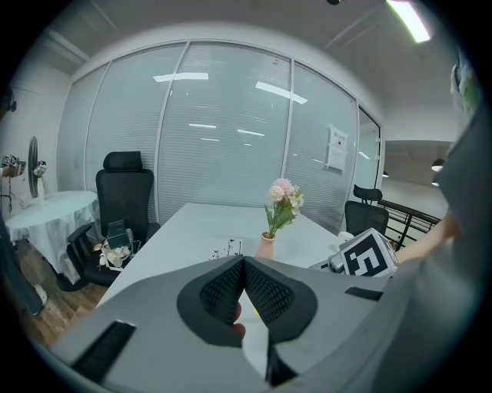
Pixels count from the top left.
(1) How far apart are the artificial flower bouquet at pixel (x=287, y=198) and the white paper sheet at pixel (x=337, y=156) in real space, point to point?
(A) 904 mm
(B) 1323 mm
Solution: B
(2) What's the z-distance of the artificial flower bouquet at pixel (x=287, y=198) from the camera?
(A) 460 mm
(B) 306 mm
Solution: B
